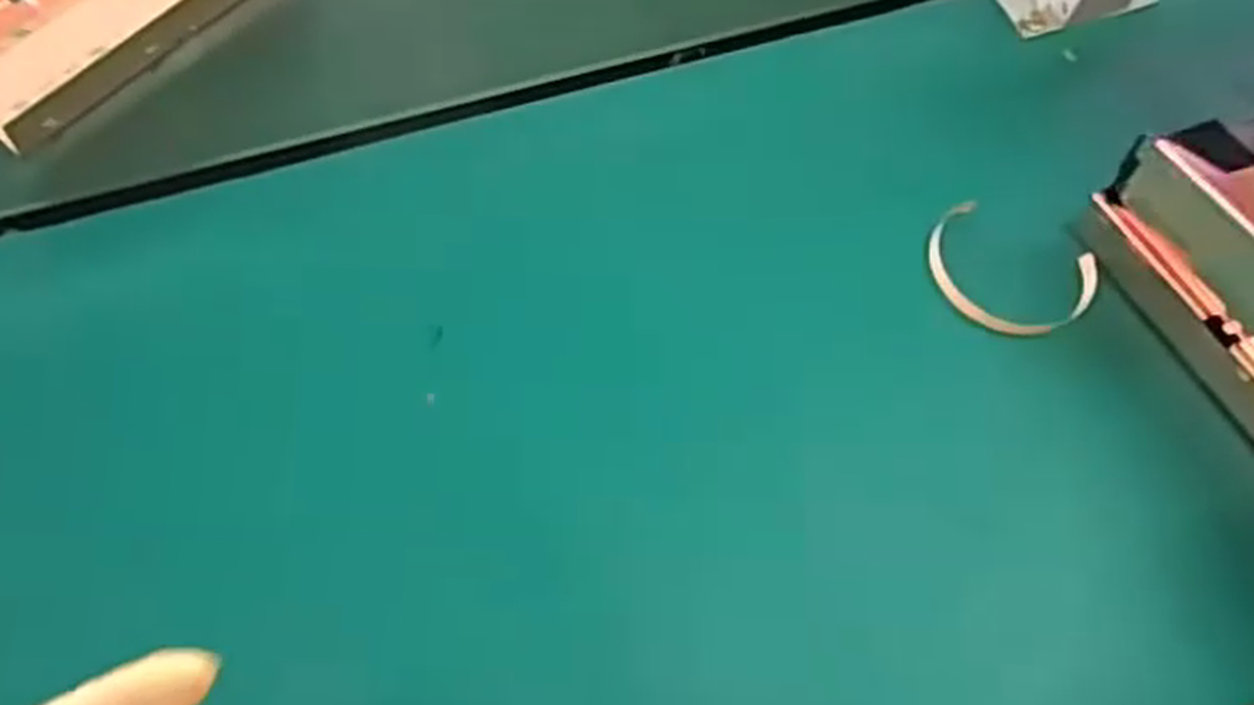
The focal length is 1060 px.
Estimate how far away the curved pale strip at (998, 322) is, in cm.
46.0
